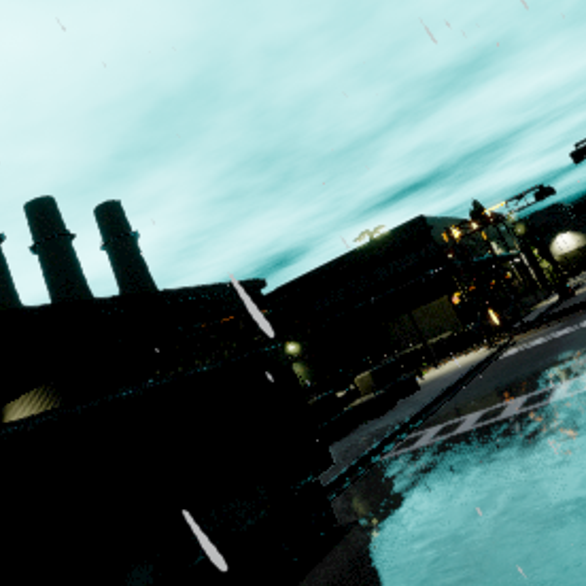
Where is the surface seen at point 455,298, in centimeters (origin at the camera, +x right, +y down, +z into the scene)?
(1002, -5, 4546)

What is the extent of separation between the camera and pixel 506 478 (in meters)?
14.3

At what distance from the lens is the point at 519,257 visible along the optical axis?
8276 centimetres

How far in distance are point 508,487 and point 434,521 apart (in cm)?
149

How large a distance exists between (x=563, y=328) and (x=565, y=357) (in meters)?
14.3

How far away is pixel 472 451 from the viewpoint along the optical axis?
18.1 meters

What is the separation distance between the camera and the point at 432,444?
21357 mm

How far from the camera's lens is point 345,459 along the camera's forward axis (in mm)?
23534

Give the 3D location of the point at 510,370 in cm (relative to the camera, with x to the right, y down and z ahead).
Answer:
(914, 301, 3178)

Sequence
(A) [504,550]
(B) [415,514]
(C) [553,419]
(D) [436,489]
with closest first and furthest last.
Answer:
(A) [504,550]
(B) [415,514]
(D) [436,489]
(C) [553,419]

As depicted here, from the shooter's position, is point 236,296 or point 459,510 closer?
point 459,510

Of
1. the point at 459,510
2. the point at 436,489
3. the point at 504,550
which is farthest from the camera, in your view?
the point at 436,489

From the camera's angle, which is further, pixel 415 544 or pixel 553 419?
pixel 553 419

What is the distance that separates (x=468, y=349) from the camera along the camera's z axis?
50615mm

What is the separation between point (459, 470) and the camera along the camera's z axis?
54.4ft

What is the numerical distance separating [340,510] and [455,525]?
17.4 ft

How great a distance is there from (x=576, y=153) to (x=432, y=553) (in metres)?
36.2

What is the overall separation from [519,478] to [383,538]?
273 cm

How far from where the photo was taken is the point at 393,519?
14688 millimetres

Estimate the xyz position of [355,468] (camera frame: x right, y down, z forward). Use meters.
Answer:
(1.71, 5.00, 21.81)

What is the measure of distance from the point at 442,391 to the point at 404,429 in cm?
600

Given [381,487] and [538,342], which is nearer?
[381,487]

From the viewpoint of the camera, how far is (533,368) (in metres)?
29.1
